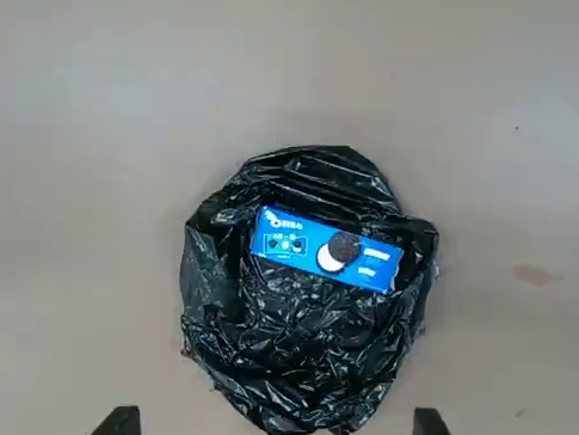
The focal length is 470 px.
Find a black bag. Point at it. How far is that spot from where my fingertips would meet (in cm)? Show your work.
Where the fingertips would meet: at (279, 415), depth ~ 15.6 cm
Black bag: at (303, 341), depth ~ 64.3 cm
Forward = object depth - fingertip depth = 64.3 - 15.6 = 48.7 cm
Right of the fingertips ~ 0.8 cm
Down from the fingertips ~ 5.5 cm
Straight-line distance = sqrt(forward**2 + right**2 + down**2) = sqrt(48.7**2 + 0.8**2 + 5.5**2) = 49.0 cm
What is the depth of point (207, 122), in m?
0.585
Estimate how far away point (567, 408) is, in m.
0.665
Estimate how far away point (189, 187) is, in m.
0.605
